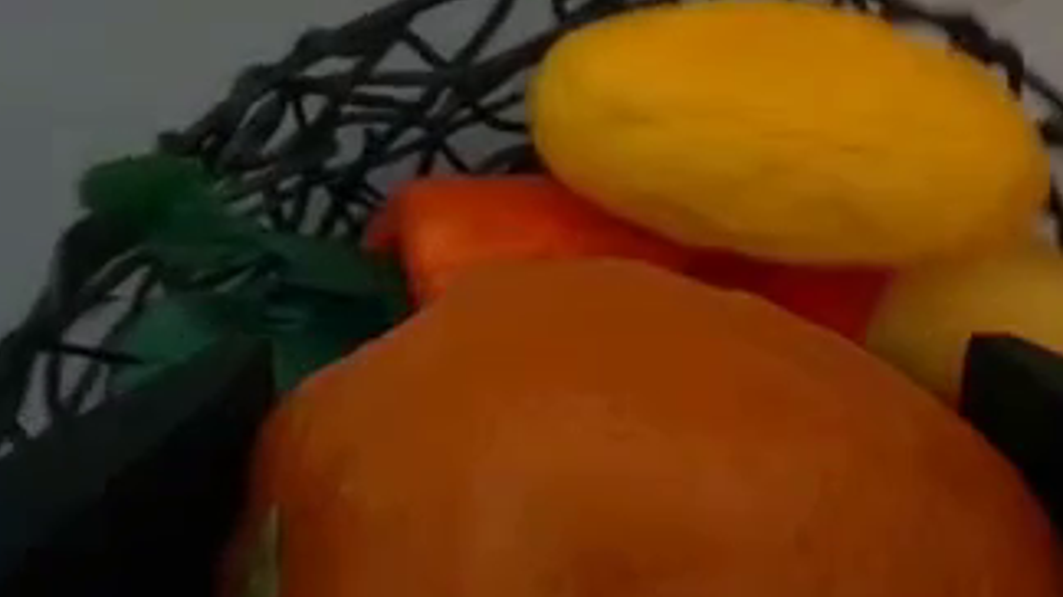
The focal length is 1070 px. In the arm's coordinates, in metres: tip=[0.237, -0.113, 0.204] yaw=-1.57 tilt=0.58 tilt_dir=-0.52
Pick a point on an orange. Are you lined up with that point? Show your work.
Orange: pixel (657, 539)
Spot straight below the gripper: (630, 388)
Error right in the image: about -0.014 m (measured in the arm's xy plane; from this camera angle, the point appears right of the landing spot)
Error up in the image: about -0.009 m
Image right, in the arm's axes = (cos(yaw), sin(yaw)) = (cos(-1.57), sin(-1.57)) = (0.001, -1.000)
Image up, in the arm's axes = (-sin(yaw), cos(yaw)) = (1.000, 0.001)
Move = error right * image right + error up * image up = -0.014 * (0.001, -1.000) + (-0.009) * (1.000, 0.001) = (-0.009, 0.014) m
Target = tip + move = (0.237, -0.113) + (-0.009, 0.014) = (0.228, -0.099) m
Length of the move = sqrt((-0.009)^2 + 0.014^2) = 0.017 m
Lined up (within 0.02 m)? 0.017 < 0.02, so yes
